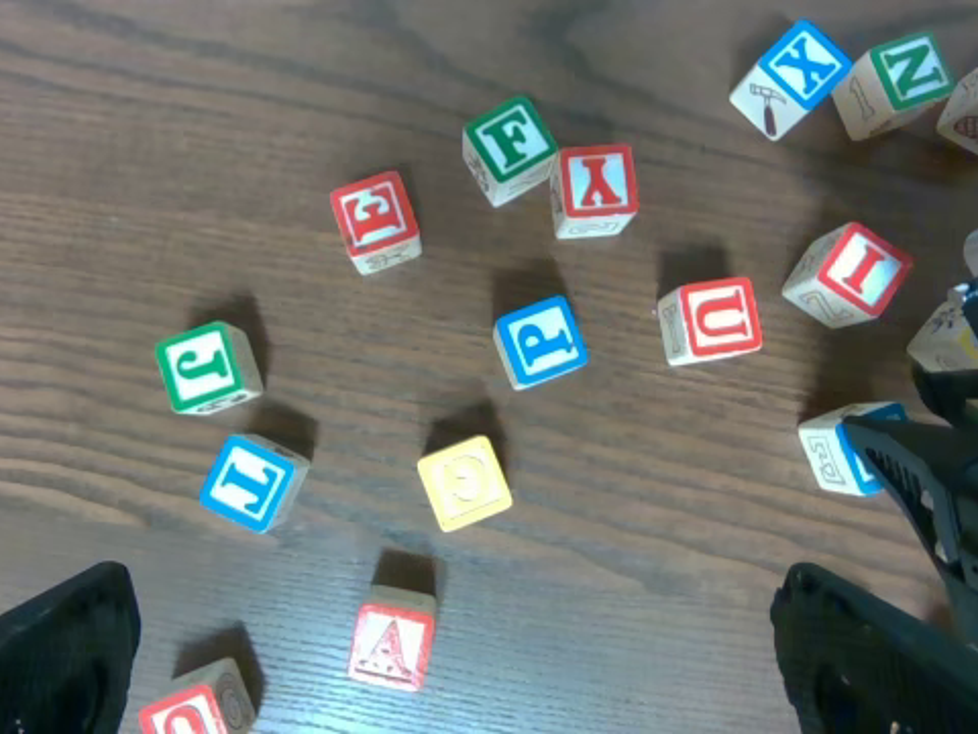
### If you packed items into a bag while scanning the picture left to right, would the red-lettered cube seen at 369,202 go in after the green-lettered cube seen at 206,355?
yes

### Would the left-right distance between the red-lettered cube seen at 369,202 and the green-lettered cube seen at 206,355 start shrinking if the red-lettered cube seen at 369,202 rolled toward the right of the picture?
no

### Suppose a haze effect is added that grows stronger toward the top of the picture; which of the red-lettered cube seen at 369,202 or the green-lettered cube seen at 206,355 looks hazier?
the red-lettered cube

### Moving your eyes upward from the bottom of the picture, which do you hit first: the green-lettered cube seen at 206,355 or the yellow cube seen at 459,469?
the yellow cube

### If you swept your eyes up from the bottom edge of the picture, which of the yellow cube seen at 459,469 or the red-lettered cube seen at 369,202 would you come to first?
the yellow cube

